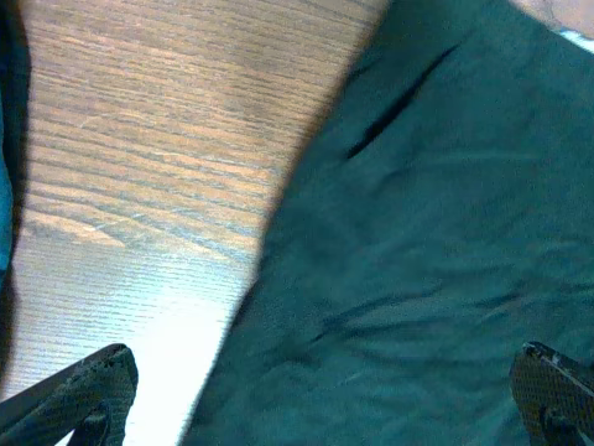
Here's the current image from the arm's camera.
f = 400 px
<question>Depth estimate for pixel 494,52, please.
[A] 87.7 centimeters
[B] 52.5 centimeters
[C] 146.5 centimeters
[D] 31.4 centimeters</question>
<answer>D</answer>
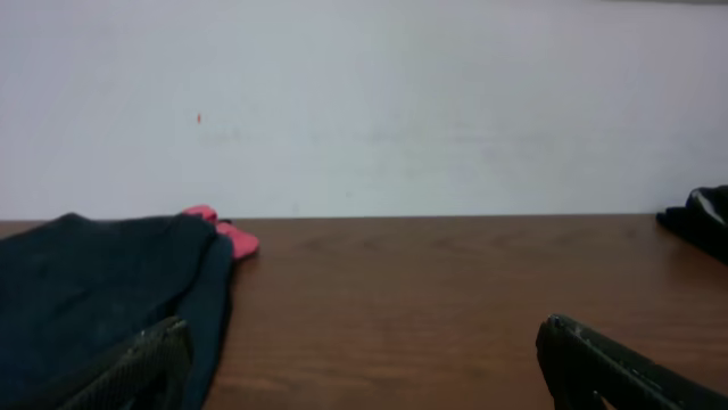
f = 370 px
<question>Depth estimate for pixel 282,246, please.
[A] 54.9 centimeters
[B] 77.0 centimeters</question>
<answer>A</answer>
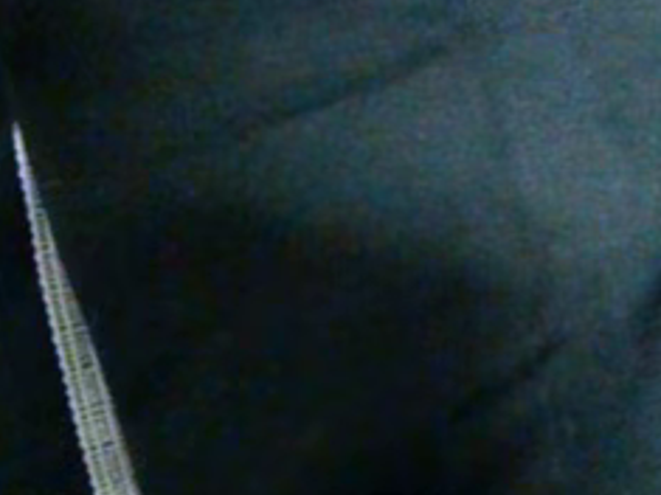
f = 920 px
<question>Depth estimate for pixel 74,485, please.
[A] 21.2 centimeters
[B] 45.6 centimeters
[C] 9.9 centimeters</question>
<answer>C</answer>
